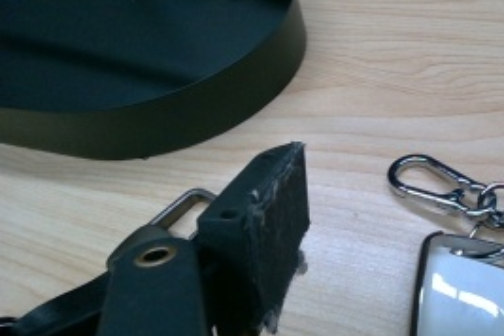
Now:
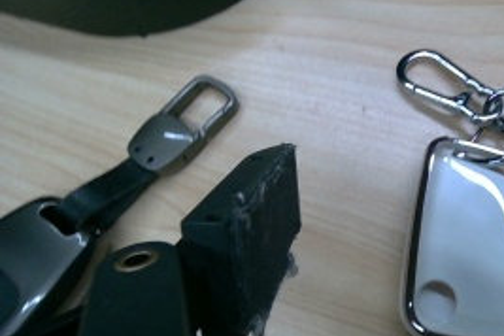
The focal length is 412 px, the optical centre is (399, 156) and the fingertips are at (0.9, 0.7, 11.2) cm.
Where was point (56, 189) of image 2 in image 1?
[19, 310]
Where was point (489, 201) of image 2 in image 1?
[494, 297]
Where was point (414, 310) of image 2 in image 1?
out of view
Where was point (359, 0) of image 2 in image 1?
[351, 117]
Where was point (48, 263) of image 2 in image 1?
out of view
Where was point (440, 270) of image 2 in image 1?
out of view
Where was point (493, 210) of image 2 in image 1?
[499, 307]
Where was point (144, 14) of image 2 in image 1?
[147, 135]
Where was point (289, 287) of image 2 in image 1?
out of view
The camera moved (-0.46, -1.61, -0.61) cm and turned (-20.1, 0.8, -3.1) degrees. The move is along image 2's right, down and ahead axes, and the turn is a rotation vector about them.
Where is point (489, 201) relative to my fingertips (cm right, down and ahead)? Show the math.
Same point in image 1: (494, 297)
Lens distortion: small
Without the rotation = (494, 297) rotated by (20.1, -0.8, 3.1) degrees = (479, 152)
Parallax in y = 152 - 201 = -49 px
Pixels from centre = 152 - 156 = -4 px
Depth = (focal length × move down - pixels from centre × move ahead) / parallax = (412 × (-1.61) - (-4) × (-0.61)) / (-49) = (-663.32 - 2.44) / (-49) = -665.76 / (-49) = 13.6 cm
Right of the camera = (x - centre x) × depth / focal length = (489 - 399) × 13.6 / 412 = 3.0 cm
Down from the camera = (y - centre y) × depth / focal length = (201 - 156) × 13.6 / 412 = 1.5 cm
Offset = (right, down, depth) - fingertips = (3.0, 1.5, 13.6) - (0.9, 0.7, 11.2) = (2.1, 0.8, 2.4) cm
Between the fingers? no
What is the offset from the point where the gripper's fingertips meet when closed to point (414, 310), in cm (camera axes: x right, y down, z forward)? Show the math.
Same point in image 1: out of view, so can't triangulate
Depth by eye ≈ 12.5 cm
Right of the camera = (x - centre x) × depth / focal length = (414 - 399) × 12.5 / 412 = 0.5 cm
Down from the camera = (y - centre y) × depth / focal length = (310 - 156) × 12.5 / 412 = 4.7 cm
Offset = (right, down, depth) - fingertips = (0.5, 4.7, 12.5) - (0.9, 0.7, 11.2) = (-0.4, 4.0, 1.3) cm
Between the fingers? no
